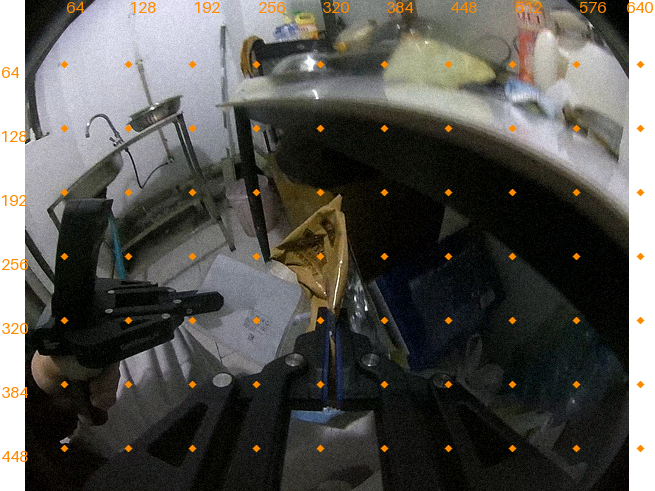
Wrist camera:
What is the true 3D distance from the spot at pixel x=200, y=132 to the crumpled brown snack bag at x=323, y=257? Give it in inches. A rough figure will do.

Looks like 61 in.

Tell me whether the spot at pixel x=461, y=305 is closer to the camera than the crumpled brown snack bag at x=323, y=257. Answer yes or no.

no

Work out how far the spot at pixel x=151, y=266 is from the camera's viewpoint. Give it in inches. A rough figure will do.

The depth is 45 in.

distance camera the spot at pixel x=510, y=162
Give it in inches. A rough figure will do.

Somewhere near 2 in.

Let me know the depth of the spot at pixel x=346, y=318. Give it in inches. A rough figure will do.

Estimated at 4 in.

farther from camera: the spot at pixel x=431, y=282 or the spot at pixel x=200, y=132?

Probably the spot at pixel x=200, y=132.

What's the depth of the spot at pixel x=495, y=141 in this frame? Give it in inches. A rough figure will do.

Around 2 in.

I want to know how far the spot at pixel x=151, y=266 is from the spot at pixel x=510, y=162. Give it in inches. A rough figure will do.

They're about 64 in apart.

